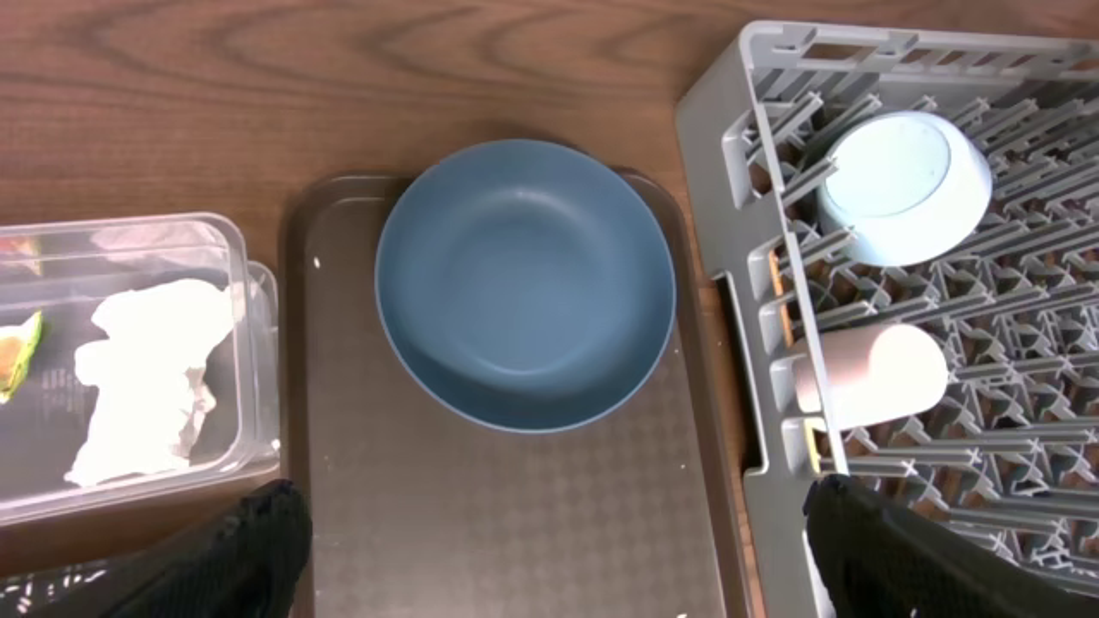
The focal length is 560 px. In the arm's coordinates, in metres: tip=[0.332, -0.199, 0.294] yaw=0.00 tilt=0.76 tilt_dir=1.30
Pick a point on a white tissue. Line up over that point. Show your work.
White tissue: pixel (165, 323)
Where the gripper would land: (442, 472)
Error right in the picture ≈ -0.169 m
Error up in the picture ≈ 0.083 m
Picture right, in the arm's axes = (cos(yaw), sin(yaw)) = (cos(0.00), sin(0.00)) = (1.000, 0.000)
Picture up, in the arm's axes = (-sin(yaw), cos(yaw)) = (0.000, 1.000)
Move = error right × picture right + error up × picture up = -0.169 × (1.000, 0.000) + 0.083 × (0.000, 1.000) = (-0.169, 0.083) m
Goal = tip + move = (0.332, -0.199) + (-0.169, 0.083) = (0.163, -0.116) m
Distance to move = √((-0.169)² + 0.083²) = 0.188 m
Already lined up (within 0.02 m)? 0.188 ≥ 0.02, so no
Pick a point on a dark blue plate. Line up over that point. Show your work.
Dark blue plate: pixel (524, 277)
Where the gripper would land: (442, 472)
Error right in the picture ≈ 0.052 m
Error up in the picture ≈ 0.140 m
Picture right, in the arm's axes = (cos(yaw), sin(yaw)) = (cos(0.00), sin(0.00)) = (1.000, 0.000)
Picture up, in the arm's axes = (-sin(yaw), cos(yaw)) = (0.000, 1.000)
Move = error right × picture right + error up × picture up = 0.052 × (1.000, 0.000) + 0.140 × (0.000, 1.000) = (0.052, 0.140) m
Goal = tip + move = (0.332, -0.199) + (0.052, 0.140) = (0.384, -0.059) m
Distance to move = √(0.052² + 0.140²) = 0.149 m
Already lined up (within 0.02 m)? 0.149 ≥ 0.02, so no
